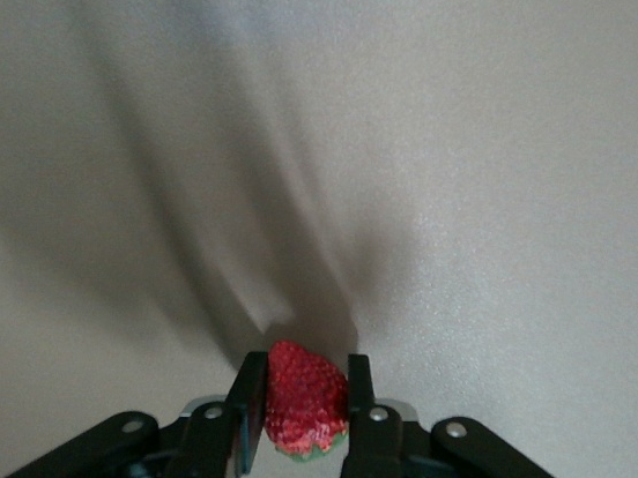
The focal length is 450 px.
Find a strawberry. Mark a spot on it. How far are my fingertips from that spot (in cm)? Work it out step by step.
Where the fingertips would meet: pixel (307, 397), depth ≈ 16.4 cm
Strawberry: pixel (305, 400), depth ≈ 13.6 cm
Forward = object depth - fingertip depth = 13.6 - 16.4 = -2.8 cm
Right of the fingertips ≈ 0.1 cm
Down from the fingertips ≈ -1.0 cm
Distance = √(forward² + right² + down²) = √((-2.8)² + 0.1² + (-1.0)²) = 3.0 cm
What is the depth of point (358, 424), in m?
0.12
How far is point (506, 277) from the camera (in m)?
0.15
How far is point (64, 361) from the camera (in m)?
0.15
